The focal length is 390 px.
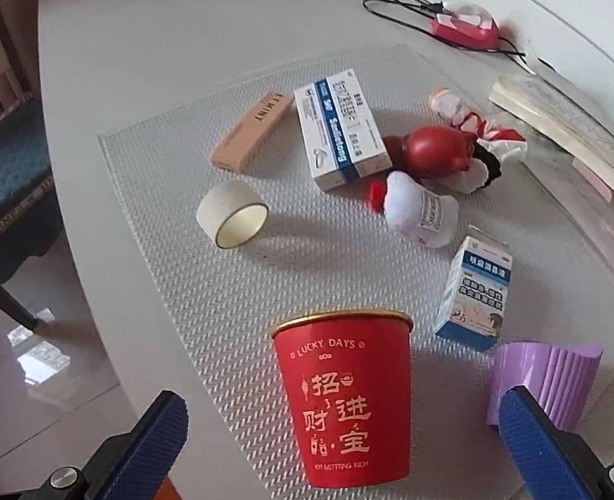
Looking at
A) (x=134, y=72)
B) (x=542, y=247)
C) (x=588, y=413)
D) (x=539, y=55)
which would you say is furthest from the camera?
(x=539, y=55)

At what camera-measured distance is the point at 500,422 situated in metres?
0.098

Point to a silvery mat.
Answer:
(280,261)

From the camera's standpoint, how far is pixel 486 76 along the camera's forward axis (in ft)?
1.354

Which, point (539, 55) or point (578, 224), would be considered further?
point (539, 55)

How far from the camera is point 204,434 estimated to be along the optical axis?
7.76 inches

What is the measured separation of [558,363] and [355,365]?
0.109m

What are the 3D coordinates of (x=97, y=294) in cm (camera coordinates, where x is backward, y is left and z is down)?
(-23.6, 14.3, 2.7)

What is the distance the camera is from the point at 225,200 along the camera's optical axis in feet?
0.754

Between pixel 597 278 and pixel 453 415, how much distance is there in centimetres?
18.9

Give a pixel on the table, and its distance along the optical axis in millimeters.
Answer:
(102, 64), 378 millimeters

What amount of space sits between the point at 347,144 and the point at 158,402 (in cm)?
22.5

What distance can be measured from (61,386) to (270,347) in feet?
3.005

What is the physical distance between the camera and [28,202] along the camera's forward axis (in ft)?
2.159

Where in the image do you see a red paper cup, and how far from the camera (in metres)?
(345,401), 0.157 metres

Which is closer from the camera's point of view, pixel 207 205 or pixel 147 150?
pixel 207 205

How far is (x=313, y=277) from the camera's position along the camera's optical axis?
0.250 m

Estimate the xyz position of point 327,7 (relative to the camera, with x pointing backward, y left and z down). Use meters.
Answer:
(-0.464, -0.021, -0.337)

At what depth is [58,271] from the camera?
3.256 ft

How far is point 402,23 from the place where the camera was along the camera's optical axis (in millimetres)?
454
